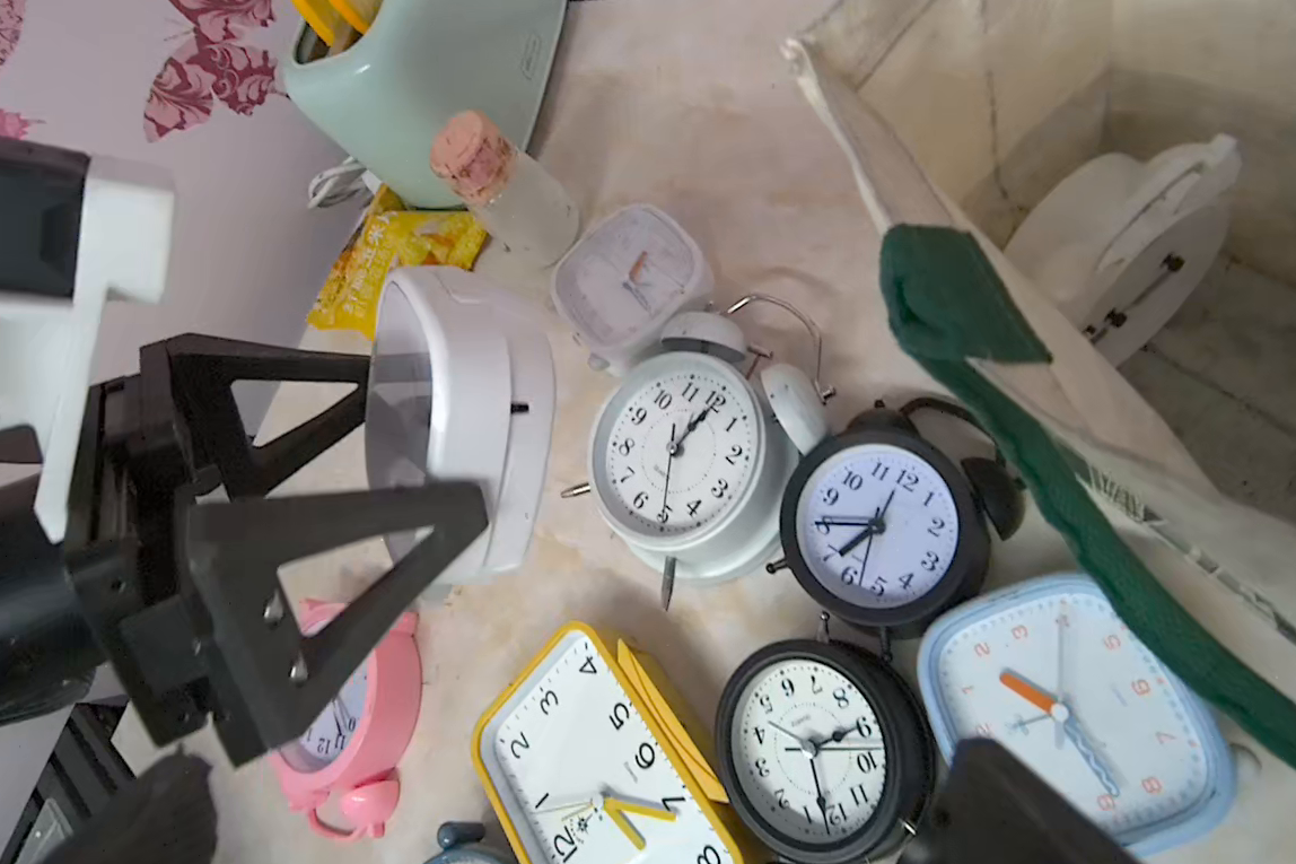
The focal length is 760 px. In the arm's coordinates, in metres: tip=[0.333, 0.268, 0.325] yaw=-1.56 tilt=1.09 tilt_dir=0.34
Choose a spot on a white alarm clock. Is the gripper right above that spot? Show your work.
White alarm clock: at (700, 445)
Where the gripper would land: (958, 830)
Error right in the image ≈ -0.085 m
Error up in the image ≈ 0.166 m
Image right, in the arm's axes = (cos(yaw), sin(yaw)) = (cos(-1.56), sin(-1.56)) = (0.011, -1.000)
Image up, in the arm's axes = (-sin(yaw), cos(yaw)) = (1.000, 0.011)
Move = error right · image right + error up · image up = -0.085 · (0.011, -1.000) + 0.166 · (1.000, 0.011) = (0.165, 0.087) m
Goal = tip + move = (0.333, 0.268) + (0.165, 0.087) = (0.498, 0.355) m
Distance to move = √(0.165² + 0.087²) = 0.187 m
Lined up (within 0.02 m)? 0.187 ≥ 0.02, so no
